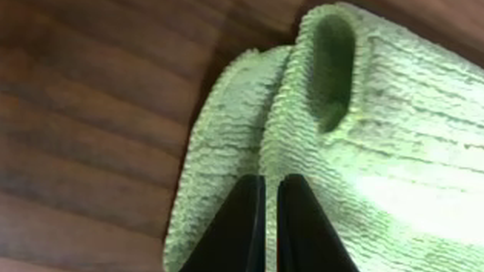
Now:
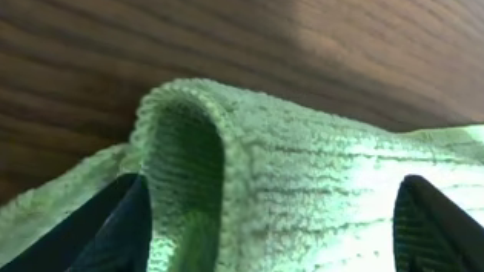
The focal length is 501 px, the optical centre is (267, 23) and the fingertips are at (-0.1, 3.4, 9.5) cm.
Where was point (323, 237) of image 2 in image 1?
[423, 114]
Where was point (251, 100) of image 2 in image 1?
[376, 18]
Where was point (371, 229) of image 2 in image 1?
[459, 125]
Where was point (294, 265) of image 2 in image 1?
[401, 121]
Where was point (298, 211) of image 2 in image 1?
[404, 88]
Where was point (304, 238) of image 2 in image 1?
[409, 108]
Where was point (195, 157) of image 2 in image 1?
[338, 63]
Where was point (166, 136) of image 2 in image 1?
[320, 44]
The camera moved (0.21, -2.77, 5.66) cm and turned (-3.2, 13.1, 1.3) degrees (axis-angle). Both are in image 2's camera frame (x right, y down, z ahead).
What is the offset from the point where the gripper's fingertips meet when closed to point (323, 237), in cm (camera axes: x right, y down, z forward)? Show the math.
Match in image 1: (423, 114)
Lens distortion: small
With the camera's turn undone = (423, 114) rotated by (3.2, -13.1, -1.3) degrees = (305, 80)
Parallax in y = 80 - 237 = -157 px
Pixels from centre = 80 - 23 = 57 px
Depth = (focal length * move down - pixels from centre * move ahead) / parallax = (501 * (-2.77) - 57 * 5.66) / (-157) = (-1387.77 - 322.62) / (-157) = -1710.39 / (-157) = 10.9 cm
Right of the camera = (x - centre x) * depth / focal length = (323 - 267) * 10.9 / 501 = 1.2 cm
Down from the camera = (y - centre y) * depth / focal length = (237 - 23) * 10.9 / 501 = 4.7 cm
From the fingertips = (right, down, depth) - fingertips = (1.2, 4.7, 10.9) - (-0.1, 3.4, 9.5) = (1.3, 1.3, 1.4) cm
Would closing now pinch that exact spot? maybe
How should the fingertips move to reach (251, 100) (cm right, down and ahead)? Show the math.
Match in image 1: (376, 18)
Lens distortion: small
With the camera's turn undone = (376, 18) rotated by (3.2, -13.1, -1.3) degrees = (259, -11)
Parallax in y = -11 - 100 = -111 px
Pixels from centre = -11 - 23 = -34 px
Depth = (focal length * move down - pixels from centre * move ahead) / parallax = (501 * (-2.77) - (-34) * 5.66) / (-111) = (-1387.77 - (-192.44)) / (-111) = -1195.33 / (-111) = 10.8 cm
Right of the camera = (x - centre x) * depth / focal length = (251 - 267) * 10.8 / 501 = -0.3 cm
Down from the camera = (y - centre y) * depth / focal length = (100 - 23) * 10.8 / 501 = 1.7 cm
From the fingertips = (right, down, depth) - fingertips = (-0.3, 1.7, 10.8) - (-0.1, 3.4, 9.5) = (-0.2, -1.7, 1.3) cm
Would closing now pinch that exact spot? no
